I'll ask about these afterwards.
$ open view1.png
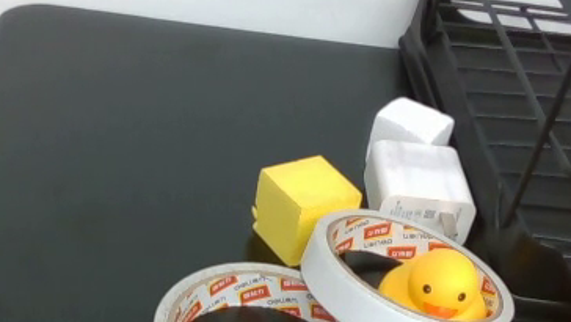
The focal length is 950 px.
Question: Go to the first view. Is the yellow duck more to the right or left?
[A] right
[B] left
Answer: A

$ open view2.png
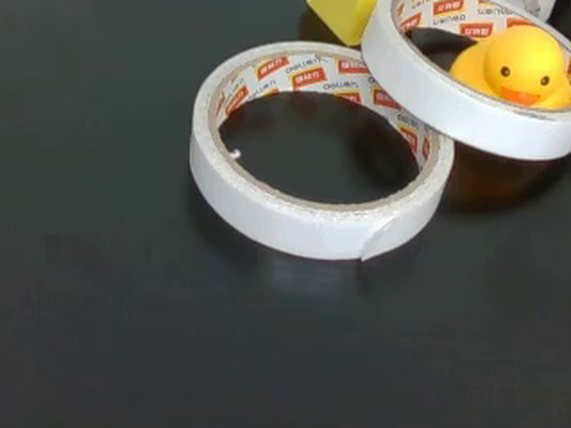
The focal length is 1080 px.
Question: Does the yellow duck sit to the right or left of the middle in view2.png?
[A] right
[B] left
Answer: A

